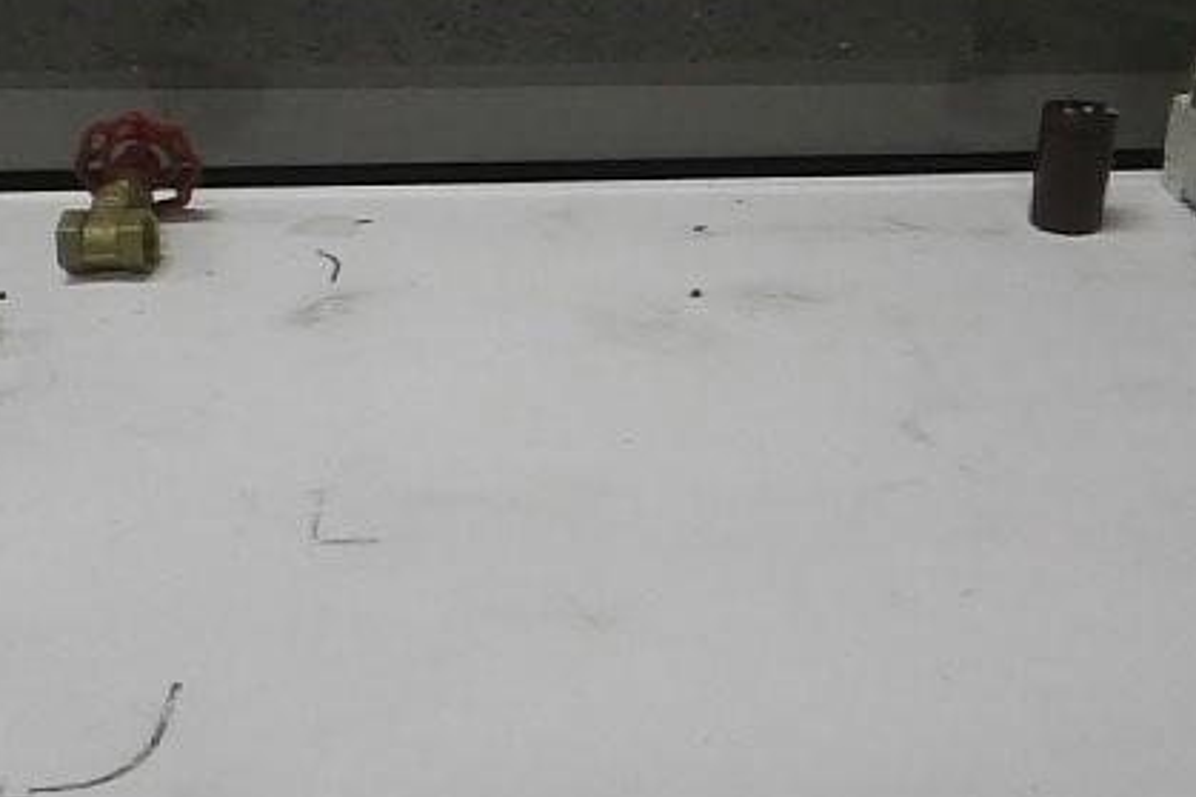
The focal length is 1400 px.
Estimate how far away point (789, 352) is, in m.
0.506
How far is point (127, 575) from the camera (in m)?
0.390
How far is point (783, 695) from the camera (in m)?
0.343
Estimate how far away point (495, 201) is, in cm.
64.4
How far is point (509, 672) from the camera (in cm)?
35.2
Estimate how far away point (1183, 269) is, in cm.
56.4
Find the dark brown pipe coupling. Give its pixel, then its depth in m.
(1074, 167), 0.577 m
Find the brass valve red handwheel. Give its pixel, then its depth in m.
(127, 155), 0.602 m
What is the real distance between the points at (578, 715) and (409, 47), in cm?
36.6
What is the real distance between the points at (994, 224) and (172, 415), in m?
0.348
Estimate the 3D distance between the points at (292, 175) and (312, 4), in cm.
8.7
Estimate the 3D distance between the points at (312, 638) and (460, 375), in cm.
14.4
